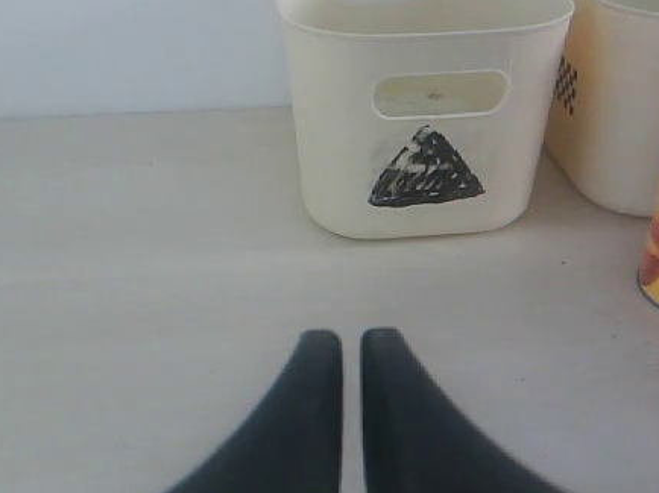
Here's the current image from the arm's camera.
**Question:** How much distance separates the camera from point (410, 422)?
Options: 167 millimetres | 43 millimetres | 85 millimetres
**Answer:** 85 millimetres

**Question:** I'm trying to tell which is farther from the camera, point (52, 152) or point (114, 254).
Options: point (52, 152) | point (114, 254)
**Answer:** point (52, 152)

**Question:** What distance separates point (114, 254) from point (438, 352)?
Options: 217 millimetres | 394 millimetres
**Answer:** 217 millimetres

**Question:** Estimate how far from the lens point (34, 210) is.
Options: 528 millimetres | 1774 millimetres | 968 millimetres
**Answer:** 528 millimetres

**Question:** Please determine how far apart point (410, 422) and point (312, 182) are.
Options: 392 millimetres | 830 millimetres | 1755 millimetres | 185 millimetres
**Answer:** 392 millimetres

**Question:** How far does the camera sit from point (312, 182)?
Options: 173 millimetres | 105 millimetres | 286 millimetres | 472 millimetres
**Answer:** 472 millimetres

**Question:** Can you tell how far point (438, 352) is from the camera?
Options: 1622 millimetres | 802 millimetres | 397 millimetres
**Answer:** 397 millimetres

